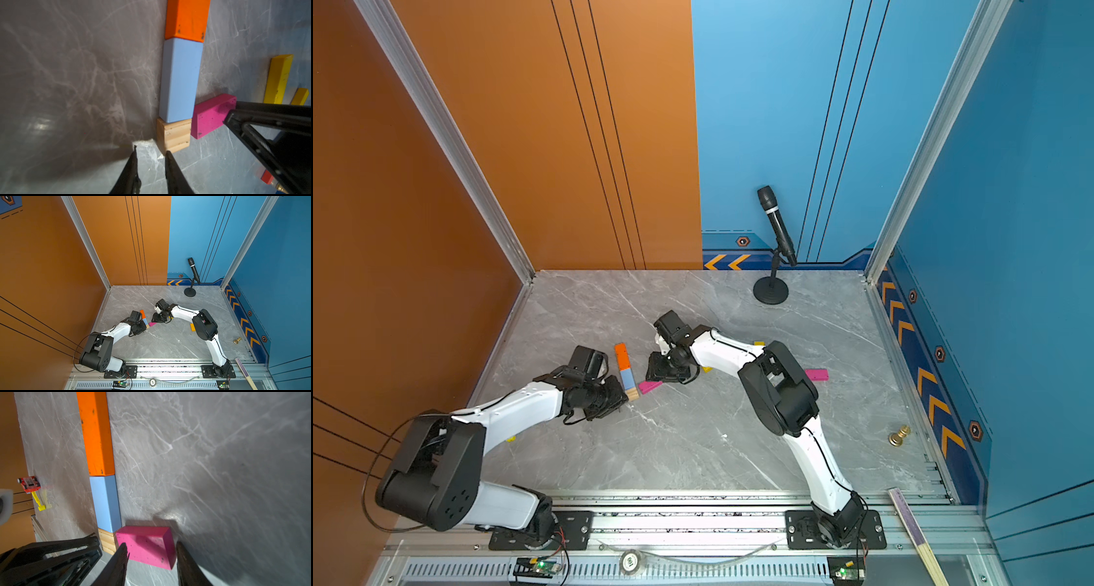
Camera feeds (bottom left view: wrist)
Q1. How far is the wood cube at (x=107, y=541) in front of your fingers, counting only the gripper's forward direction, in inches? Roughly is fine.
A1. About 1 inch, forward only.

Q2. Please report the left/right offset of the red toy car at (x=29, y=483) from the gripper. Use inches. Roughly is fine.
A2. 12 inches to the left to line up with the red toy car at (x=29, y=483).

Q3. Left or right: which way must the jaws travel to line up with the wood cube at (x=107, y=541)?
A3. Left, no doubt.

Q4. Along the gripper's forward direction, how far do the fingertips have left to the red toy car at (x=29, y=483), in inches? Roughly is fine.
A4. 7 inches along the approach axis.

